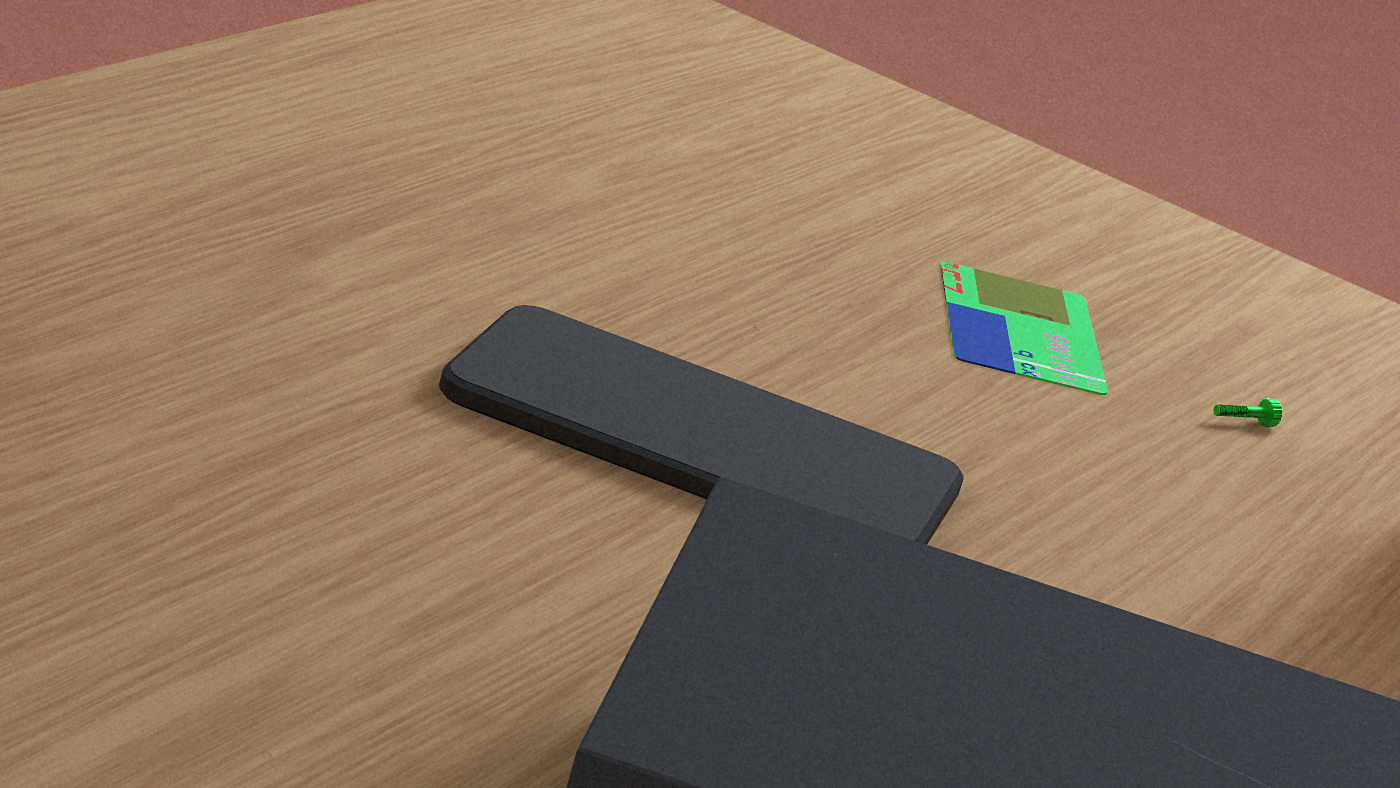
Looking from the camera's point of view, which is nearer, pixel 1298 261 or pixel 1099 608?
pixel 1099 608

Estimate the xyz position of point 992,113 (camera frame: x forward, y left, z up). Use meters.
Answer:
(3.488, -0.306, 0.294)

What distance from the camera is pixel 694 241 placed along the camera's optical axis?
3.788 feet

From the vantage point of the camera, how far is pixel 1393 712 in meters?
0.819

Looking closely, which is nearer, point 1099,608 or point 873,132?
point 1099,608

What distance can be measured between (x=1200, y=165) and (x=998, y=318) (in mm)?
2397

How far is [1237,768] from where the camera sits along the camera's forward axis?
772 mm

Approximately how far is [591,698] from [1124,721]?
148mm

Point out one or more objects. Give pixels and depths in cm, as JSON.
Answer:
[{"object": "bolt", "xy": [1262, 412], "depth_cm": 113.2}, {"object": "card", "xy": [1022, 328], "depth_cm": 115.8}]

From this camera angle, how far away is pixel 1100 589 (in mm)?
988

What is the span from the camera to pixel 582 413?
98.6cm

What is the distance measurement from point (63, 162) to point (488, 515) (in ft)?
0.766

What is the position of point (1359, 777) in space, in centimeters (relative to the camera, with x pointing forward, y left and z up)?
(78.4, -15.5, -9.0)

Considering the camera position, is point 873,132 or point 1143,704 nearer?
point 1143,704

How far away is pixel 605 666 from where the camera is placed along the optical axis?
2.857 feet

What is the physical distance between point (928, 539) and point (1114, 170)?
2.484m

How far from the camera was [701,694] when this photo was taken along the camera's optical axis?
73.9cm

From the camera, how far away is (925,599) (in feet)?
2.654
